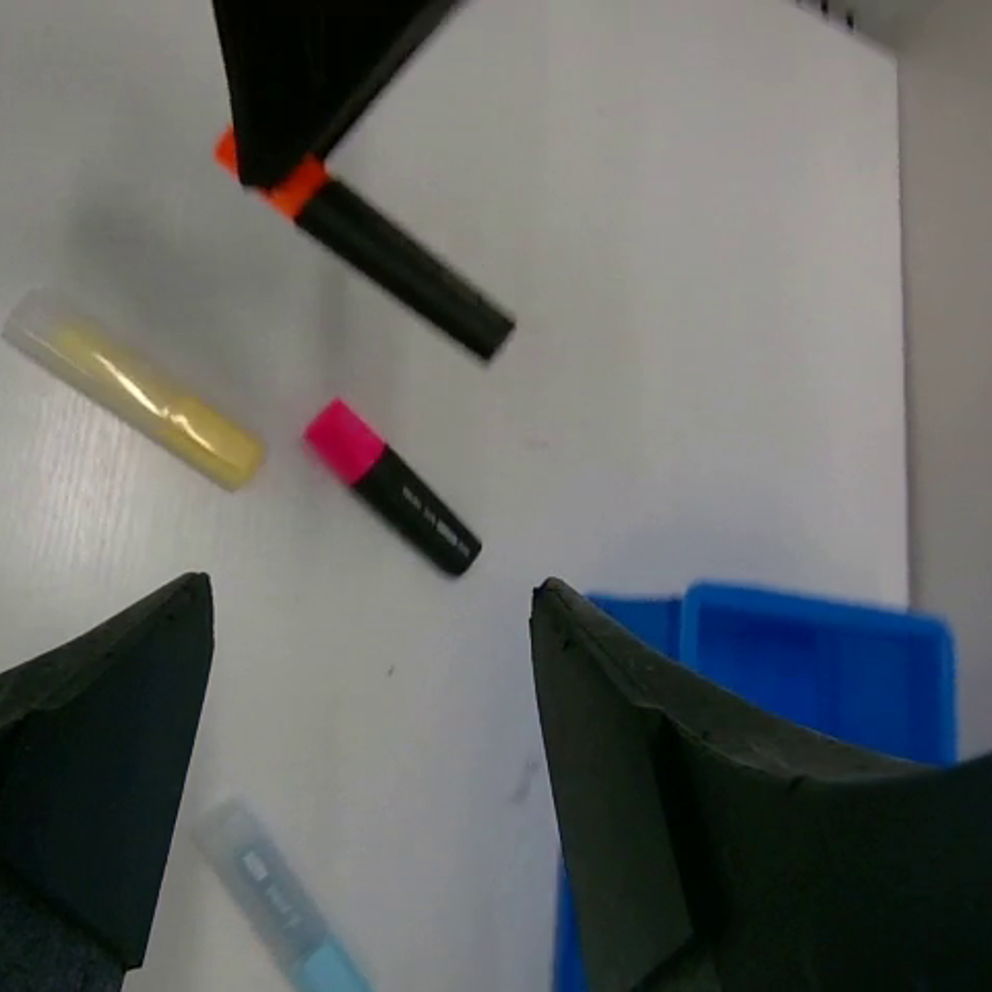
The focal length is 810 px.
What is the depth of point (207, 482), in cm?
36.2
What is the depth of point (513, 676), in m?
0.418
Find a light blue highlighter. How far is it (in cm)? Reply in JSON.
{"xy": [238, 846], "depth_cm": 34.0}
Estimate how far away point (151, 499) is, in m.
0.351
